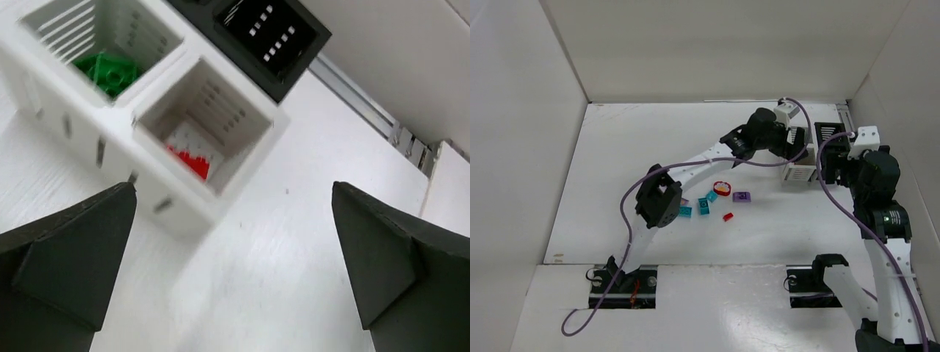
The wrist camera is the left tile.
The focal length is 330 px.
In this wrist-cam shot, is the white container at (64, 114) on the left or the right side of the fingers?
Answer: left
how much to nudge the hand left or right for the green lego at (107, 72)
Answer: 11.0 centimetres to the left
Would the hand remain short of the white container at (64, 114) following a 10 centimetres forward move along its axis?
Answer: no
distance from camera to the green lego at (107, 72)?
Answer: 28.0 centimetres
